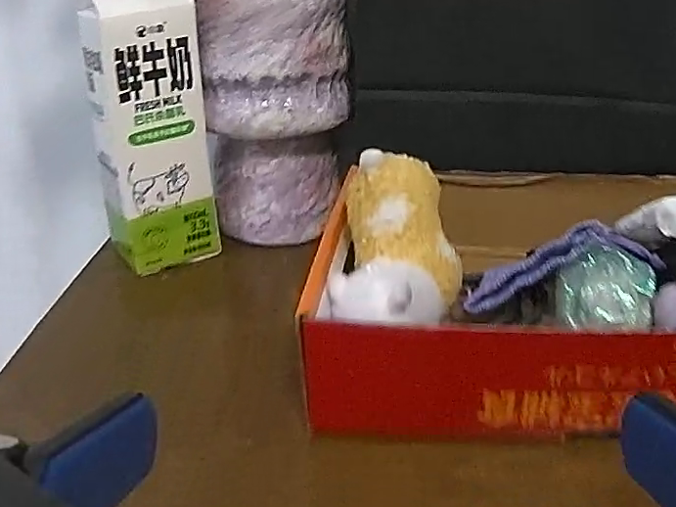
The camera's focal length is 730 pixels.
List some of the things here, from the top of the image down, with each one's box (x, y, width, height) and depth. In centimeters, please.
yellow plush toy: [328, 149, 134, 175], 39.2 cm
purple cloth: [464, 220, 199, 95], 41.0 cm

